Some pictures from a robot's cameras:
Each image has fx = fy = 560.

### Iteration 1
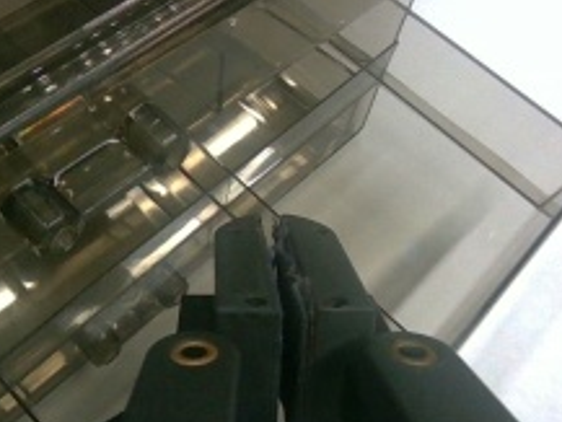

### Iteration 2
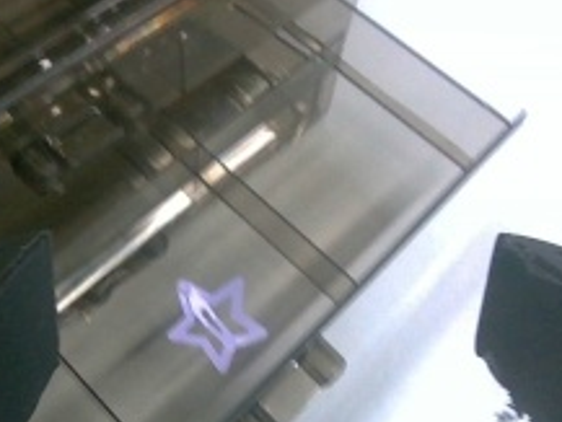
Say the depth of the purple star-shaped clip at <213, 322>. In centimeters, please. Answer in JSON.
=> {"value_cm": 20.0}
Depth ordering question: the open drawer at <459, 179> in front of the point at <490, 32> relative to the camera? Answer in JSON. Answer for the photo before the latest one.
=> {"value": true}
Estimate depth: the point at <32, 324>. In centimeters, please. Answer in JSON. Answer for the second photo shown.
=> {"value_cm": 8.3}
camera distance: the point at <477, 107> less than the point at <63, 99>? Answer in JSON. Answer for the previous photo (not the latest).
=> {"value": false}
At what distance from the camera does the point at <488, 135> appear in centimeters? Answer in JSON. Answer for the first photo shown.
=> {"value_cm": 23.7}
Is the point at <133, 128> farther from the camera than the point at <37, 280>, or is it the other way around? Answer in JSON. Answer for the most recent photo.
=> {"value": "point at <133, 128>"}
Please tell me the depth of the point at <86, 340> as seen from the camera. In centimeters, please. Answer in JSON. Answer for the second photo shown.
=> {"value_cm": 19.0}
